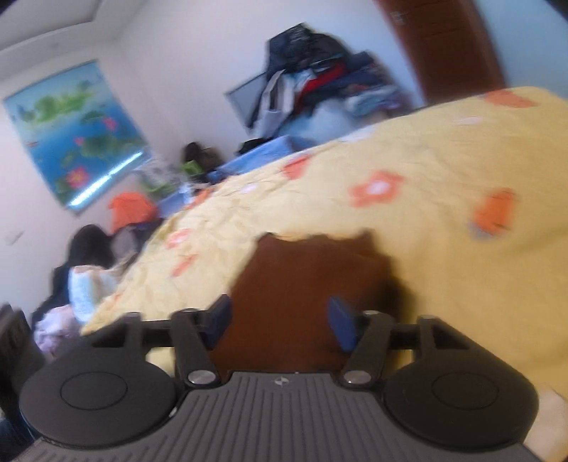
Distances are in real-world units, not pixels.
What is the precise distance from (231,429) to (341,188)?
1.478 ft

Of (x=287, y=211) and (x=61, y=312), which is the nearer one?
(x=287, y=211)

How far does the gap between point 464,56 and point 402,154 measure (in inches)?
88.81

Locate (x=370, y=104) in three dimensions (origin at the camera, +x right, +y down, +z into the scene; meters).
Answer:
(0.669, -1.009, 1.728)

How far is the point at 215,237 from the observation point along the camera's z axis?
0.584 m

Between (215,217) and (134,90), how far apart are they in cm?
285.8

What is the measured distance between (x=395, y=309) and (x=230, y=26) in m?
2.768

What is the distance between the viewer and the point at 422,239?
0.262 m

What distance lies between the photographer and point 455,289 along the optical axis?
195 millimetres

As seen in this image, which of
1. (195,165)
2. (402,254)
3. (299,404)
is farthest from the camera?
(195,165)

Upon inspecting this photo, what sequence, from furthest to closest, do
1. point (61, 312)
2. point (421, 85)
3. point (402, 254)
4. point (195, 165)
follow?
point (195, 165) → point (421, 85) → point (61, 312) → point (402, 254)

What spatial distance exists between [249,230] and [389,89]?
6.120ft

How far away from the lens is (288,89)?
1.729 m

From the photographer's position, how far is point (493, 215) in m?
0.218

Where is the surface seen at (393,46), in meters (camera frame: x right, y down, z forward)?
(0.969, -1.654, 1.670)

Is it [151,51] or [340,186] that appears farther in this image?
[151,51]

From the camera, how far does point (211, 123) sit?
8.850 feet

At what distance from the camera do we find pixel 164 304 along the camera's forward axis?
0.470 meters

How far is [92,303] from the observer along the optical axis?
704mm

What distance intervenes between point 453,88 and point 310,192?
2.265 metres

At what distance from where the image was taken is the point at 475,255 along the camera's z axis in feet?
0.666

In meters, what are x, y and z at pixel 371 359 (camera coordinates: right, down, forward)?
(0.024, 0.033, 0.064)
